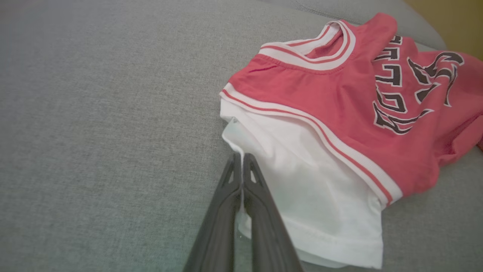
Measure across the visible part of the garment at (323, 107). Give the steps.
True span: about 18.6 cm
Edges: (257, 54), (427, 189)
Apparent span = sqrt((427 - 257)^2 + (189 - 54)^2) = 217 px
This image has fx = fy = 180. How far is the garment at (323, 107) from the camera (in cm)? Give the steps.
Distance = focal length * true span / apparent span = 180 * 18.6 / 217 = 15.4 cm
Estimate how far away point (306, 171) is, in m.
0.127
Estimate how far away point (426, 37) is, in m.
0.515
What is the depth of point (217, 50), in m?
0.197
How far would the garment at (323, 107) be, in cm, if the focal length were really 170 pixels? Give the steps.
Distance = focal length * true span / apparent span = 170 * 18.6 / 217 = 14.6 cm
